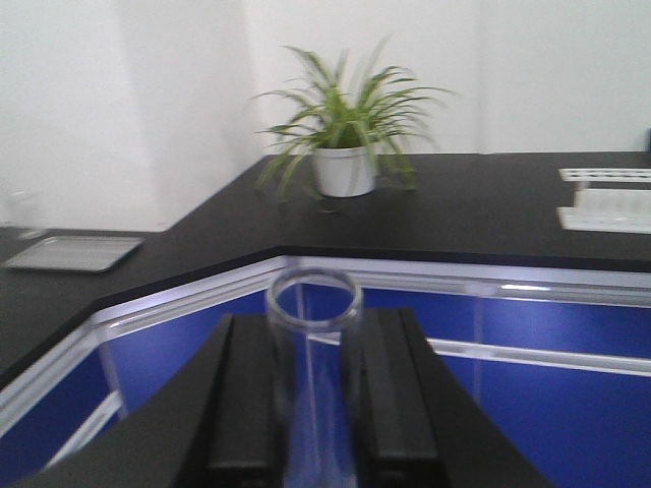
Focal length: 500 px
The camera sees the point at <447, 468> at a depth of 7 centimeters.
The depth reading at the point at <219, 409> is 8 centimeters.
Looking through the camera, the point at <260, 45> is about 160 centimeters away.
